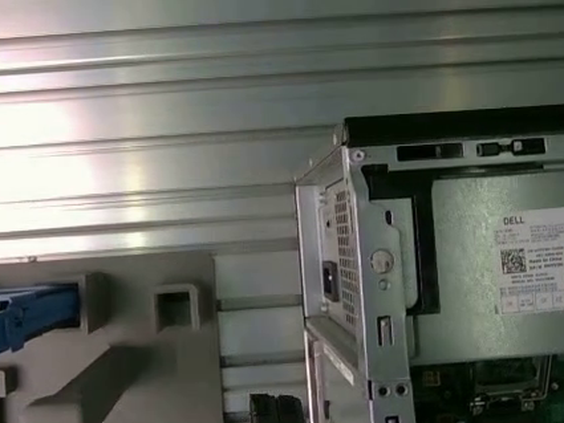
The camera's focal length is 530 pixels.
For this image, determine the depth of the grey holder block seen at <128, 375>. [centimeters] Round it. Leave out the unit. 35
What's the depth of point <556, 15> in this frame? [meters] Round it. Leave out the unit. 0.40
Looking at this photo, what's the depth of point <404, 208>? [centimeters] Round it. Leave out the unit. 21
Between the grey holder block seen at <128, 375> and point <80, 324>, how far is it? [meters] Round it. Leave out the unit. 0.05
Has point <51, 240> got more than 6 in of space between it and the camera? Yes
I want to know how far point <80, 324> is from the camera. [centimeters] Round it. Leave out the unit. 32
